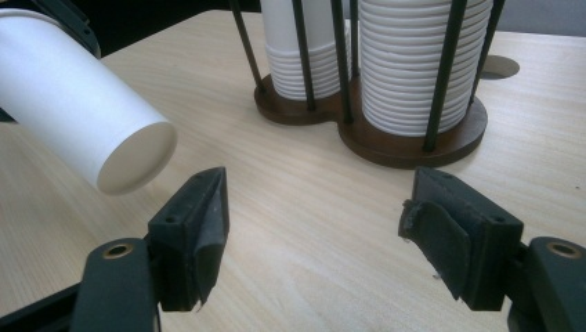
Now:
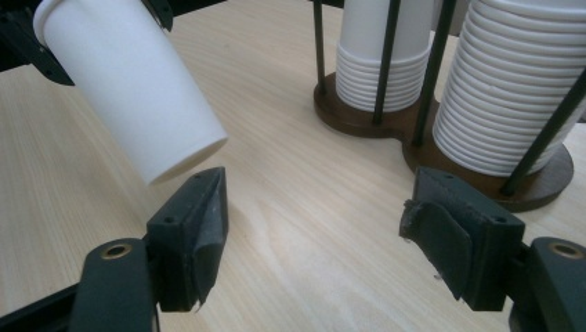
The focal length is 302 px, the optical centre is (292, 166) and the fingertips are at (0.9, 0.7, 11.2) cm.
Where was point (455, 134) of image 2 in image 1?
[377, 105]
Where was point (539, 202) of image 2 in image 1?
[460, 153]
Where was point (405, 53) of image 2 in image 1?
[321, 40]
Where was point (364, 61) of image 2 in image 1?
[287, 54]
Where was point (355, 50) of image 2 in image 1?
[279, 45]
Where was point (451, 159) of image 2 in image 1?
[379, 129]
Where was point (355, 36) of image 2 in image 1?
[277, 33]
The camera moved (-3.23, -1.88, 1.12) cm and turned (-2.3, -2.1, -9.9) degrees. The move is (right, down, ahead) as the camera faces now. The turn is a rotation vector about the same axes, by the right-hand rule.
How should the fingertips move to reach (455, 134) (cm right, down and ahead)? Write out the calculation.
In image 1: (377, 105)
Lens distortion: small
Without the rotation = (377, 105) rotated by (2.3, 2.1, 9.9) degrees = (400, 108)
Disparity in x = 400 - 455 = -55 px
Pixels from centre = 400 - 292 = 108 px
Depth = (focal length × move right - pixels from centre × move ahead) / disparity = (302 × (-3.23) - 108 × 1.12) / (-55) = (-975.46 - 120.96) / (-55) = -1096.42 / (-55) = 19.9 cm
Right of the camera = (x - centre x) × depth / focal length = (455 - 292) × 19.9 / 302 = 10.7 cm
Down from the camera = (y - centre y) × depth / focal length = (134 - 166) × 19.9 / 302 = -2.1 cm
Offset = (right, down, depth) - fingertips = (10.7, -2.1, 19.9) - (0.9, 0.7, 11.2) = (9.8, -2.8, 8.7) cm
Would the fingertips close on that exact spot? no
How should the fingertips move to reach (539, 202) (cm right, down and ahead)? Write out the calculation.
In image 1: (460, 153)
Lens distortion: small
Without the rotation = (460, 153) rotated by (2.3, 2.1, 9.9) degrees = (476, 171)
Disparity in x = 476 - 539 = -63 px
Pixels from centre = 476 - 292 = 184 px
Depth = (focal length × move right - pixels from centre × move ahead) / disparity = (302 × (-3.23) - 184 × 1.12) / (-63) = (-975.46 - 206.08) / (-63) = -1181.54 / (-63) = 18.8 cm
Right of the camera ≈ 15.6 cm
Down from the camera ≈ 2.3 cm
Offset = (right, down, depth) - fingertips = (15.6, 2.3, 18.8) - (0.9, 0.7, 11.2) = (14.7, 1.6, 7.6) cm
Would the fingertips close on that exact spot? no
